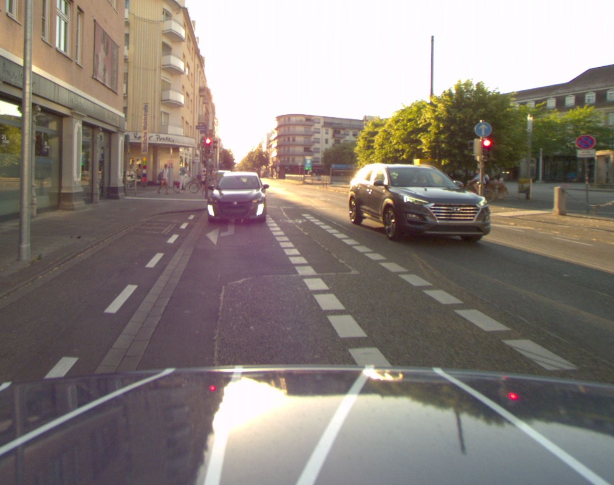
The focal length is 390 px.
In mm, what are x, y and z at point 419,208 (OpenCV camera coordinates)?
(2134, -712, 8167)

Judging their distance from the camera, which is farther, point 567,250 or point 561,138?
point 561,138

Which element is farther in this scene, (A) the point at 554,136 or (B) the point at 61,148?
(A) the point at 554,136

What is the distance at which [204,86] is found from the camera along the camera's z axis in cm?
5033

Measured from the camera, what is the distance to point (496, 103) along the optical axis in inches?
896

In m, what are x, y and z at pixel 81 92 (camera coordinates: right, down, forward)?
(-7.59, -4.93, 11.33)

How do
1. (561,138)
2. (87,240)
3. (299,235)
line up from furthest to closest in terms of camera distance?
(561,138), (299,235), (87,240)

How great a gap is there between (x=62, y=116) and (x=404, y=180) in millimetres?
10316

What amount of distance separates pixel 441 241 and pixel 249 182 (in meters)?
6.26

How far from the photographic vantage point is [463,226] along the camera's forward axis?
8215mm

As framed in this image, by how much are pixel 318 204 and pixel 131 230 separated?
9862mm

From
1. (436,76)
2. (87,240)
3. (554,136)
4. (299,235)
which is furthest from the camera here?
(554,136)

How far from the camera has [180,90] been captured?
33.2 meters

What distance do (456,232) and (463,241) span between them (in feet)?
0.67

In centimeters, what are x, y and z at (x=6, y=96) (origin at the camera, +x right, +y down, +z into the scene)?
(-667, -313, 717)

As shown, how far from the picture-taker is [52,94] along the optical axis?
9.26 m

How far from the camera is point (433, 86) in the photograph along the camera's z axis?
87.7ft

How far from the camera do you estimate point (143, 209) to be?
13.7 meters

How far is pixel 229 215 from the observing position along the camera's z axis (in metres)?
10.7

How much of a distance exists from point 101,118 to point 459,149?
20703 millimetres

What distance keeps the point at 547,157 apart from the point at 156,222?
7247 centimetres

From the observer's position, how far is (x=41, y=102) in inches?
344

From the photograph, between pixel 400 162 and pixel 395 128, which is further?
pixel 400 162
